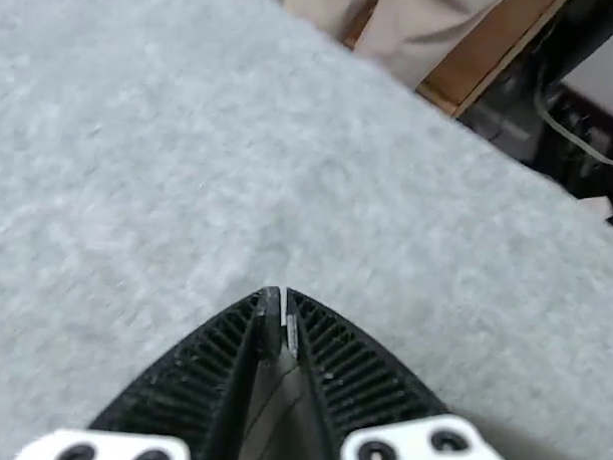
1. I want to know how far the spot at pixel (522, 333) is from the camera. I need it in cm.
28.6
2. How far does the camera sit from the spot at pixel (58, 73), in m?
0.283
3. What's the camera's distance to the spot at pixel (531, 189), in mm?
329
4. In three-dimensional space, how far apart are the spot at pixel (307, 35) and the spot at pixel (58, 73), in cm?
17.2
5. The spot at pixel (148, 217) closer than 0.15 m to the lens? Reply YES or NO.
NO
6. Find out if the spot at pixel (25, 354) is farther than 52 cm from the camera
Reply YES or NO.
NO
